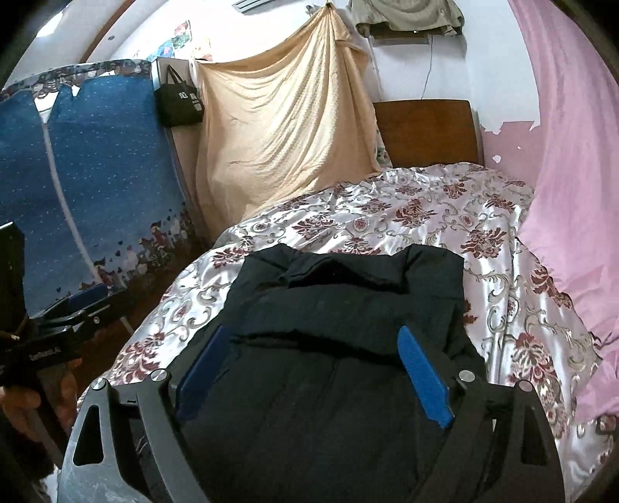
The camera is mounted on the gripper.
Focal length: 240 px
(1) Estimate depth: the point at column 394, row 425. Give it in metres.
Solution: 0.217 metres.
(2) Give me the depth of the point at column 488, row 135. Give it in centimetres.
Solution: 109.8 centimetres.
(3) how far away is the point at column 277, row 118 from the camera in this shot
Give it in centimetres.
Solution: 126.9 centimetres.
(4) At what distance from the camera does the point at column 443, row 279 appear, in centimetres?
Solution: 41.8 centimetres.
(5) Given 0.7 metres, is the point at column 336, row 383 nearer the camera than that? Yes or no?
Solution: Yes.
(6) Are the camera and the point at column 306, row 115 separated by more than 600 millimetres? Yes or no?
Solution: Yes.
